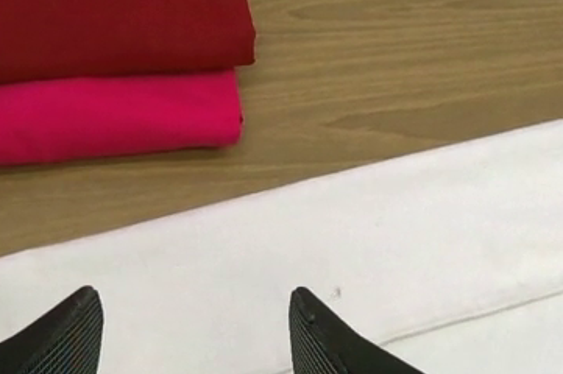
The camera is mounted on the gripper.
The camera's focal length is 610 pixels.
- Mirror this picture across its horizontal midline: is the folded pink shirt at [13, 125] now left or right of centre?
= left
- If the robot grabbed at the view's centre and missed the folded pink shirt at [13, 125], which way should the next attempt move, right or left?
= left
